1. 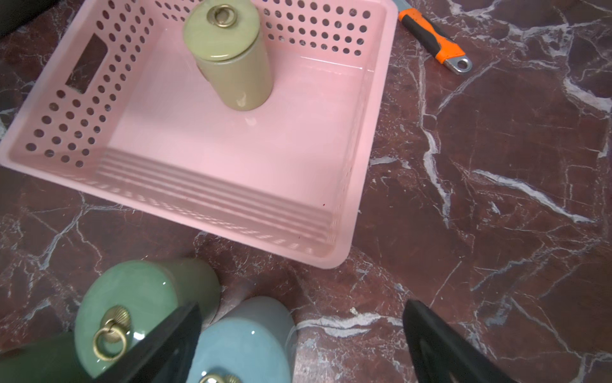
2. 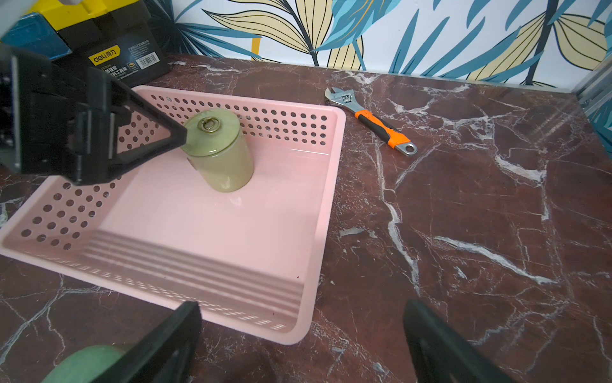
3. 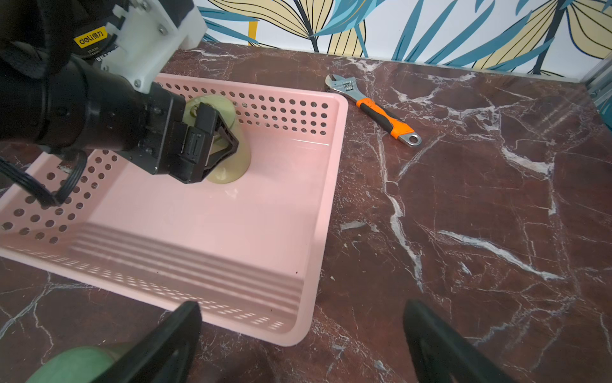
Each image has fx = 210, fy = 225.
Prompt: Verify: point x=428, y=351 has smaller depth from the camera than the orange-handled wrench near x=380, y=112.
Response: yes

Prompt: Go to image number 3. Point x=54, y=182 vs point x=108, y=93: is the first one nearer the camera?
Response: no

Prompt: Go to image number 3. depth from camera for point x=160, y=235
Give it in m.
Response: approximately 0.285 meters

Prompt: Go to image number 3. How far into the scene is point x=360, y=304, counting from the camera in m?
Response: approximately 0.237 meters

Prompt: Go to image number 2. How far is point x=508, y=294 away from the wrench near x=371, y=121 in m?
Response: approximately 0.280 meters

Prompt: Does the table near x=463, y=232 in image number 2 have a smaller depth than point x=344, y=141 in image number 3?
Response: yes

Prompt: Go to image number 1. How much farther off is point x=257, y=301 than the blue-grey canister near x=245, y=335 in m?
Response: approximately 0.061 meters

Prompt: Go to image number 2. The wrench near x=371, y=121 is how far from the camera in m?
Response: approximately 0.372 meters

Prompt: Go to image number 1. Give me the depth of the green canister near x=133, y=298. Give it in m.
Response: approximately 0.159 meters

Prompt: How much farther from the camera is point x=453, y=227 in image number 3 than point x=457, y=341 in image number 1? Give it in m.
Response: 0.204 meters

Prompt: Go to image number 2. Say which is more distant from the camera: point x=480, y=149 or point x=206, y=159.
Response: point x=480, y=149

